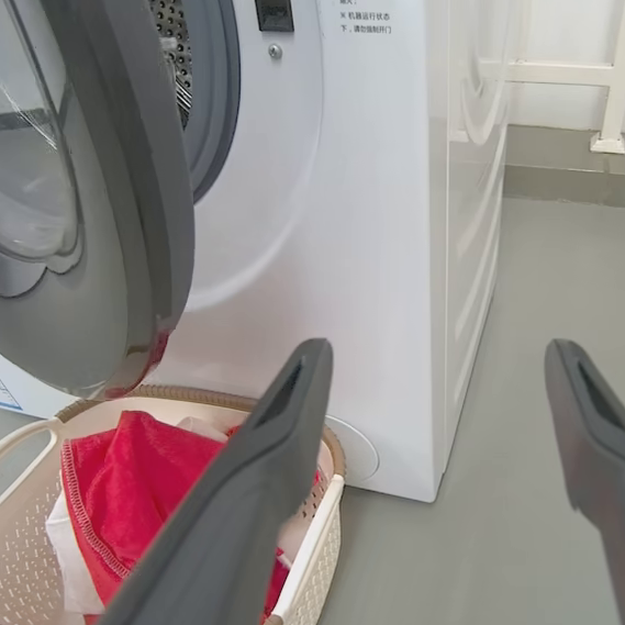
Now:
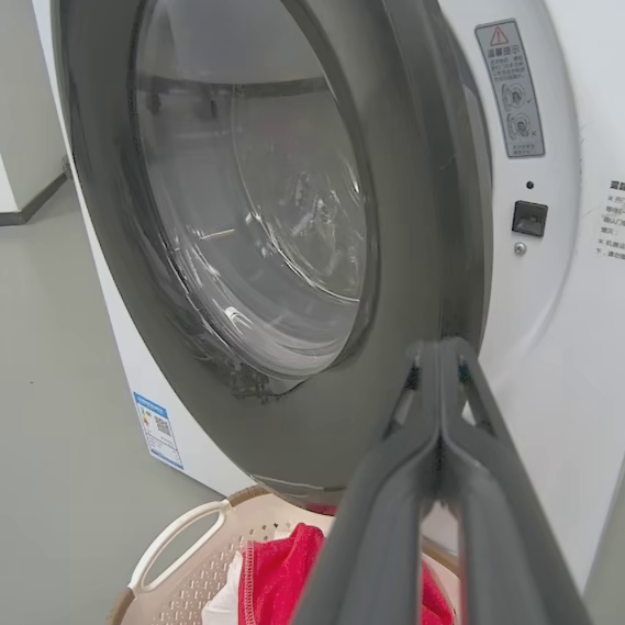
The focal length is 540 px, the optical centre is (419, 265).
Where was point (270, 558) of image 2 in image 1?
[93, 450]
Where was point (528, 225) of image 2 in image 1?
[277, 21]
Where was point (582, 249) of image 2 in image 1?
[327, 30]
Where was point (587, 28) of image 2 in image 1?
out of view
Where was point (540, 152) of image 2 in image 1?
out of view
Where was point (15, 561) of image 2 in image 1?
out of view
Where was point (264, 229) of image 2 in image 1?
[13, 106]
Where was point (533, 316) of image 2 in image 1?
[309, 132]
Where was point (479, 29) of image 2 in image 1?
out of view
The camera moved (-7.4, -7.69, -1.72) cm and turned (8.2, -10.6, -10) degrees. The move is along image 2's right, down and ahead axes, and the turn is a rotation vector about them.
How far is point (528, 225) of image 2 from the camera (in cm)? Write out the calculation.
In image 1: (277, 21)
Lens distortion: small
Without the rotation = (277, 21) rotated by (-8.2, 10.6, 10) degrees = (419, 103)
Disparity in y = 103 − 225 = -122 px
Pixels from centre = 103 − 265 = -162 px
Depth = (focal length × move down − pixels from centre × move ahead) ÷ disparity = (540 × (-7.69) − (-162) × (-1.72)) ÷ (-122) = (-4152.6 − 278.64) ÷ (-122) = -4431.24 ÷ (-122) = 36.3 cm
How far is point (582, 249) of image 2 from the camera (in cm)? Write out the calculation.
In image 1: (327, 30)
Lens distortion: small
Without the rotation = (327, 30) rotated by (-8.2, 10.6, 10) degrees = (463, 115)
Disparity in y = 115 − 249 = -134 px
Pixels from centre = 115 − 265 = -150 px
Depth = (focal length × move down − pixels from centre × move ahead) ÷ disparity = (540 × (-7.69) − (-150) × (-1.72)) ÷ (-134) = (-4152.6 − 258) ÷ (-134) = -4410.6 ÷ (-134) = 32.9 cm
